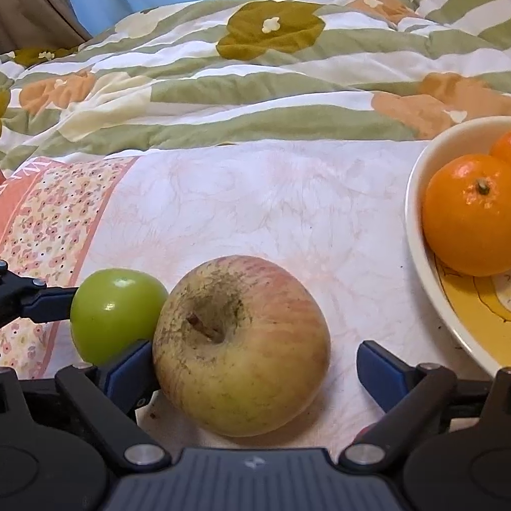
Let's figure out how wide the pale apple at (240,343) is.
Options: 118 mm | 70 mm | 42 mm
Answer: 70 mm
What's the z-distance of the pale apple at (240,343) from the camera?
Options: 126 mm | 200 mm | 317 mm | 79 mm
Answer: 126 mm
